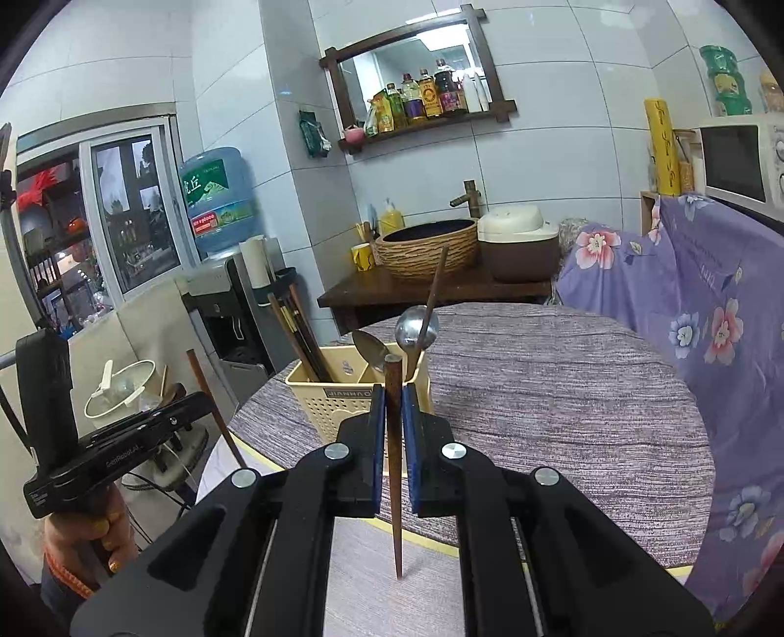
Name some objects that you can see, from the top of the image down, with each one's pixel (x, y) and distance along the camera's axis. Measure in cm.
- blue water bottle: [222, 214]; 90.6 cm
- brown and white rice cooker: [516, 244]; 71.7 cm
- woven basin sink: [414, 251]; 89.9 cm
- yellow cup: [363, 258]; 126.9 cm
- metal ladle: [416, 329]; 30.2 cm
- black water dispenser: [250, 346]; 105.0 cm
- metal spoon: [374, 351]; 32.0 cm
- beige plastic basket: [325, 405]; 29.9 cm

